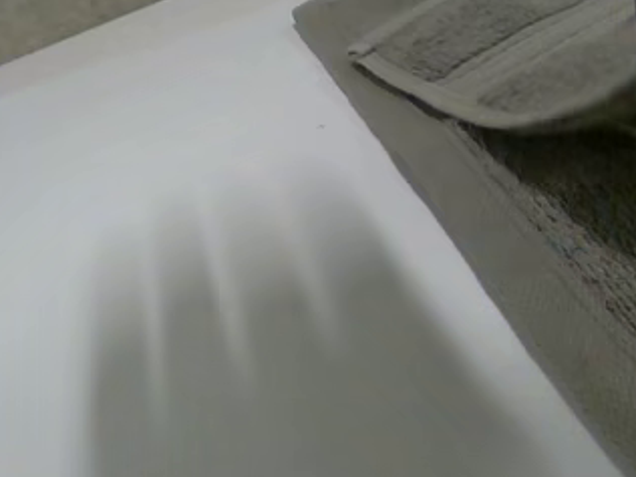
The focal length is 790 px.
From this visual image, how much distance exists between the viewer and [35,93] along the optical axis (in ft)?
1.727

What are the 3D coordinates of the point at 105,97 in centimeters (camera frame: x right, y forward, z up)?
(-12.5, 46.5, 8.4)

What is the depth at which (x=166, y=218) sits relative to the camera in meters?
0.312

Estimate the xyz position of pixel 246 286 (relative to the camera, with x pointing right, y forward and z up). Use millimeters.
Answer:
(-22, 255, -15)

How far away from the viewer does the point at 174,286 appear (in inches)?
10.62

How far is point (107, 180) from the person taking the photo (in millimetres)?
363

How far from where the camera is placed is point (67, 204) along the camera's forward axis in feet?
1.162

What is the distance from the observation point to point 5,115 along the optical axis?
0.509 metres

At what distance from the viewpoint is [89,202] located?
34.9 centimetres

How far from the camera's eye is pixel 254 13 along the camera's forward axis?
0.520 m

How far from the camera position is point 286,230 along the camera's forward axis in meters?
0.272

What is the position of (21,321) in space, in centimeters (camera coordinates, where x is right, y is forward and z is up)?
(-10.4, 28.6, -2.8)
